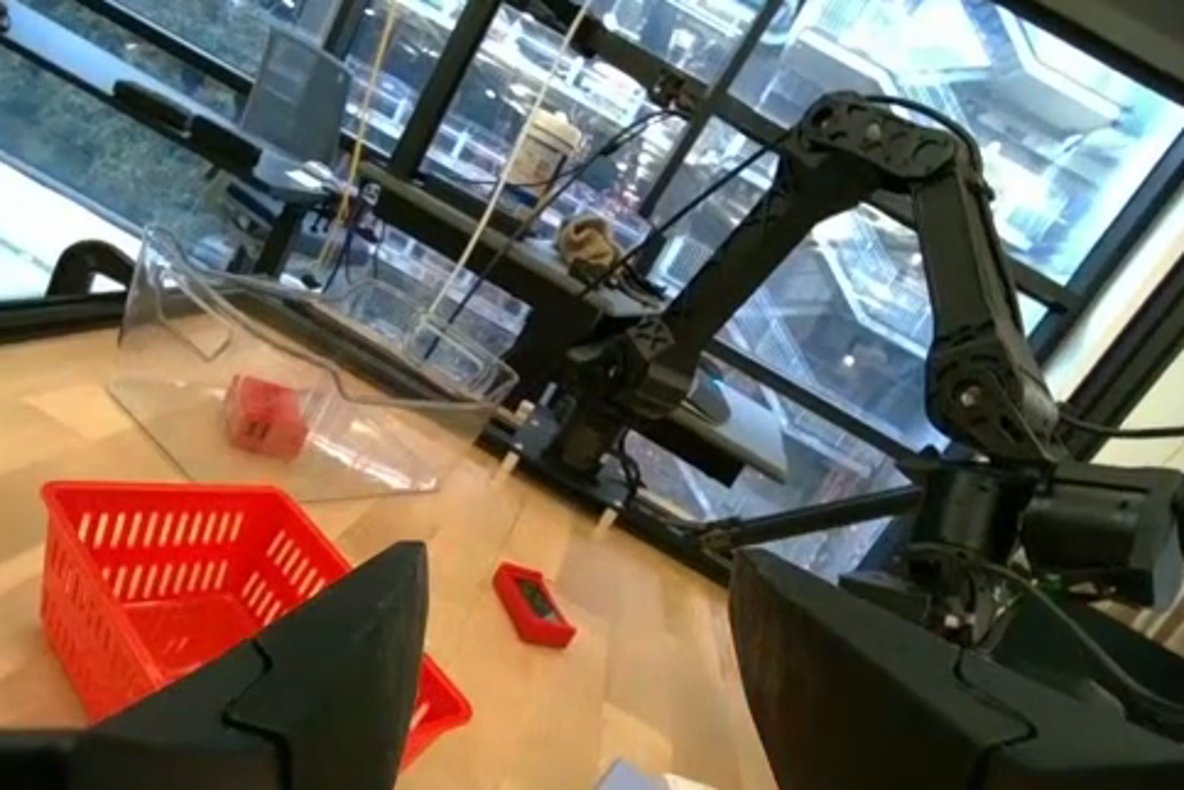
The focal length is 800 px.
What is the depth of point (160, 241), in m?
0.48
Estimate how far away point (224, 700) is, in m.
0.06
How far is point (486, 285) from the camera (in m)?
1.23
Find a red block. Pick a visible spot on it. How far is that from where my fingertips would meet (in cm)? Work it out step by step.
Where the fingertips would meet: pixel (576, 579), depth: about 11.0 cm
Red block: pixel (535, 617), depth: about 50.1 cm
Forward = object depth - fingertip depth = 50.1 - 11.0 = 39.1 cm
Right of the fingertips: about 1.1 cm
Down from the fingertips: about 9.2 cm
Total distance = sqrt(forward^2 + right^2 + down^2) = sqrt(39.1^2 + 1.1^2 + 9.2^2) = 40.2 cm
